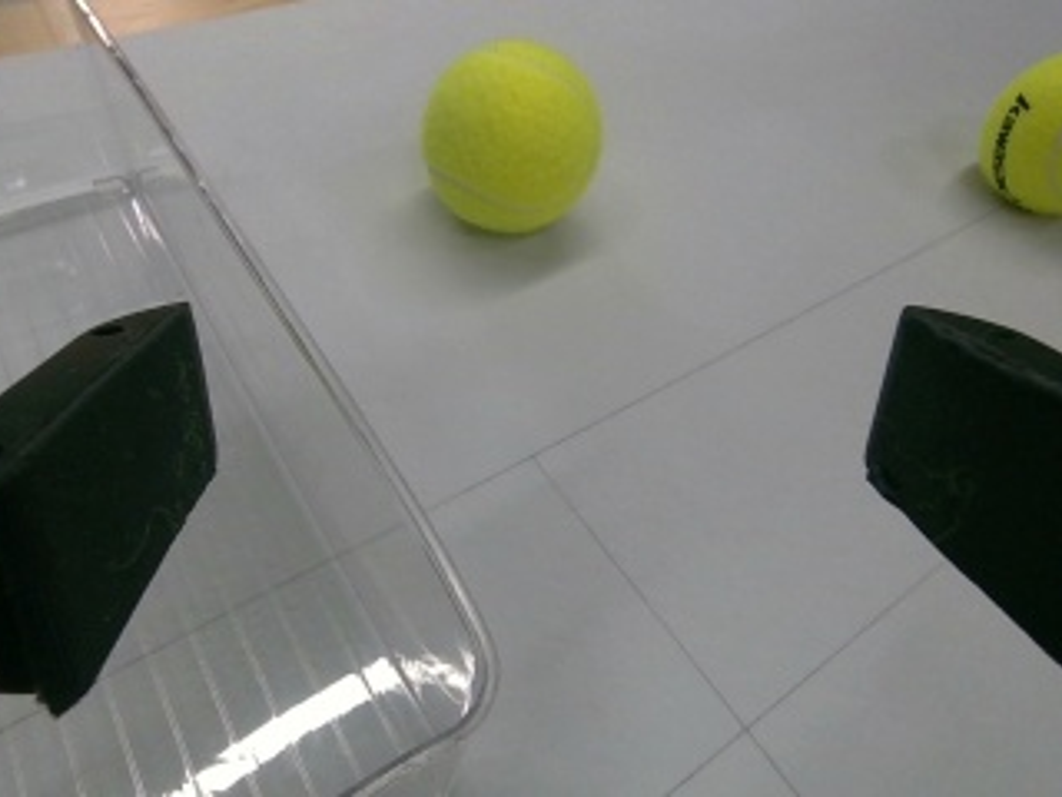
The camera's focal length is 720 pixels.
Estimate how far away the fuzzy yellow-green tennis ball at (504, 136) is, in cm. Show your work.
Physical span ≈ 6.1 cm
Edges: (423, 136), (599, 136)
Span in the image = 599 − 423 = 176 px
Depth = focal length × physical span ÷ span in the image = 720 × 6.1 ÷ 176 = 25.0 cm
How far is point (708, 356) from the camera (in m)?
0.25
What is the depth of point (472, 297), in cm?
25.8
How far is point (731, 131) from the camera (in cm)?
34.1
